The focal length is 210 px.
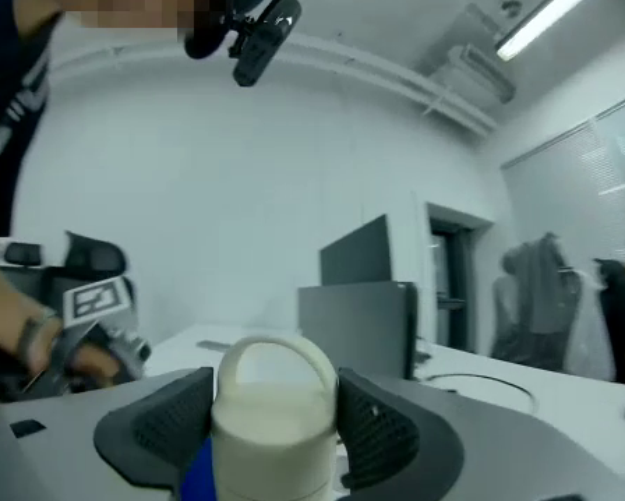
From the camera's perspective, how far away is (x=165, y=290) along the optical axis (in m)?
1.10

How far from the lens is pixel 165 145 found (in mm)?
1188

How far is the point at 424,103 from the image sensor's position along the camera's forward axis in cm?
198.3

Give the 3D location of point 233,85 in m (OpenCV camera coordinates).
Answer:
(-0.562, -1.329, 1.388)

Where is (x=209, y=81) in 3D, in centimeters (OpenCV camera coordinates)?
(-74.8, -138.5, 133.5)

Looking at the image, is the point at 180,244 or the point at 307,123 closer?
the point at 180,244

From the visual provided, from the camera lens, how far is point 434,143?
6.222 feet

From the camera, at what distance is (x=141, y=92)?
3.795 feet

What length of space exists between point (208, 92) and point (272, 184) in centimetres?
94.9

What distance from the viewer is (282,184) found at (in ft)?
4.57

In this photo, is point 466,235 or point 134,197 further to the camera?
point 466,235

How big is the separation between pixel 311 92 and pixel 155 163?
1.35 m

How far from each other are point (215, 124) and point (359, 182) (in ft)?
3.68

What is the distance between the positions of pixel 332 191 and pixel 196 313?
122.4 cm

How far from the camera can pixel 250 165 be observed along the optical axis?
1.35m

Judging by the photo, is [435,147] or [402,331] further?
[435,147]

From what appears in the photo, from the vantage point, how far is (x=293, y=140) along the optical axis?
57.51 inches
